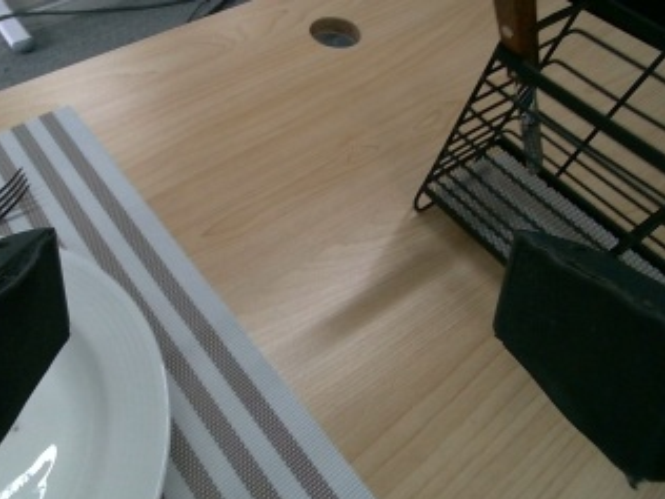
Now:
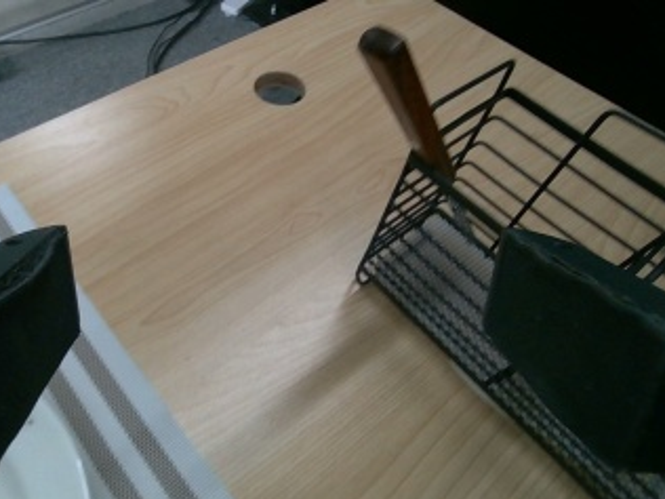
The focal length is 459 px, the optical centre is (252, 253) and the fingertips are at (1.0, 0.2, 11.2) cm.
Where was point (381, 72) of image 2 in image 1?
out of view
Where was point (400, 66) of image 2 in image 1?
out of view
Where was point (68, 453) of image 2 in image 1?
[143, 330]
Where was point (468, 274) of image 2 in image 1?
[539, 200]
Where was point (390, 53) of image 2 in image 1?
out of view
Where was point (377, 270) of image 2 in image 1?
[440, 194]
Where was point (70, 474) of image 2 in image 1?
[145, 353]
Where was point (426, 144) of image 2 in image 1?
[520, 31]
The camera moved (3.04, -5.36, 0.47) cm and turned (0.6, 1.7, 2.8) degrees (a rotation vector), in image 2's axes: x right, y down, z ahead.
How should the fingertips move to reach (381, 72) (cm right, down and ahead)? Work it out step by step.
In image 1: out of view, so can't triangulate
Estimated depth: about 15.6 cm
Right of the camera = (x - centre x) * depth / focal length = (381 - 252) * 15.6 / 459 = 4.4 cm
Down from the camera = (y - centre y) * depth / focal length = (72 - 253) * 15.6 / 459 = -6.2 cm
Offset = (right, down, depth) - fingertips = (4.4, -6.2, 15.6) - (1.0, 0.2, 11.2) = (3.4, -6.4, 4.4) cm
Between the fingers? no
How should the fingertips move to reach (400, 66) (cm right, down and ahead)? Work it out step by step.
In image 1: out of view, so can't triangulate
Estimated depth: about 15.1 cm
Right of the camera = (x - centre x) * depth / focal length = (400 - 252) * 15.1 / 459 = 4.9 cm
Down from the camera = (y - centre y) * depth / focal length = (66 - 253) * 15.1 / 459 = -6.2 cm
Offset = (right, down, depth) - fingertips = (4.9, -6.2, 15.1) - (1.0, 0.2, 11.2) = (3.9, -6.4, 3.9) cm
Between the fingers? no
